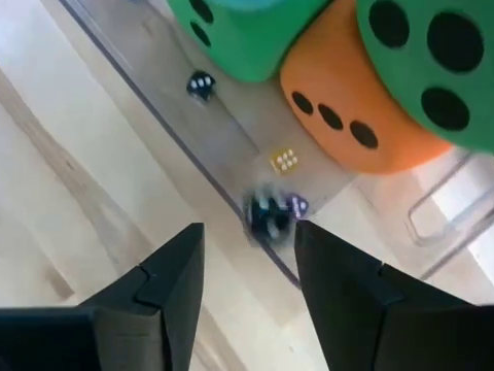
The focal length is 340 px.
How far is the tiny yellow die at x=284, y=159 from the end effector fingertips?

0.115 m

How far in front of the end effector tip, along its axis, is the orange die at x=351, y=114?

0.062 m

I need to point straight at the black die at x=202, y=81. How much left/right, how much up/down?

0.024 m to the left / 0.042 m up

Is the orange die at x=351, y=114 leftwards compared to the claw? True or false?

false

In its own camera frame, must the tool tip rise or drop to point straight at the orange die at x=351, y=114?

up

